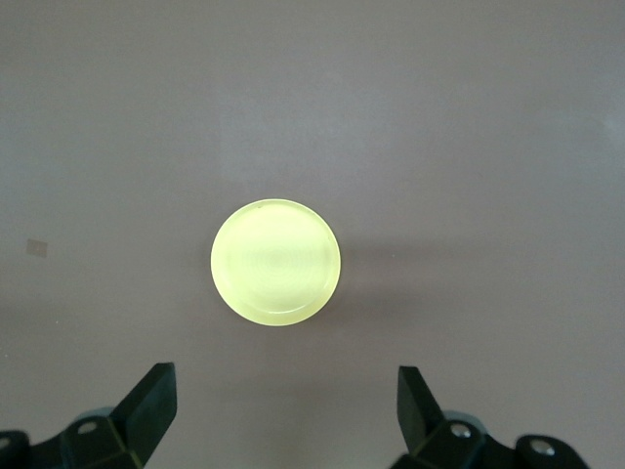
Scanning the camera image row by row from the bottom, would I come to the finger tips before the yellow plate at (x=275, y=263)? Yes.
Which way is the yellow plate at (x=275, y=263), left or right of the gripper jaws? It's left for the yellow plate at (x=275, y=263).
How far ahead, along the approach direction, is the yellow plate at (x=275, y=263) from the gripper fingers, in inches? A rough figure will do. Roughly 15 inches.
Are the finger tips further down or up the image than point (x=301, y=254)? The finger tips are further down in the image.
